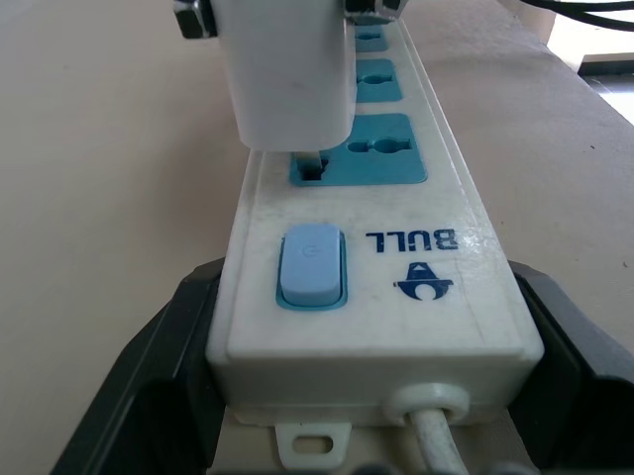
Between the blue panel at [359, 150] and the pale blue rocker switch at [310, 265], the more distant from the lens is the blue panel.
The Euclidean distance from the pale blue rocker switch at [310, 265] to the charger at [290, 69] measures 35 mm.
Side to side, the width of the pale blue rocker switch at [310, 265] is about 11 mm.
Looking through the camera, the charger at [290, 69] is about 68 mm away.
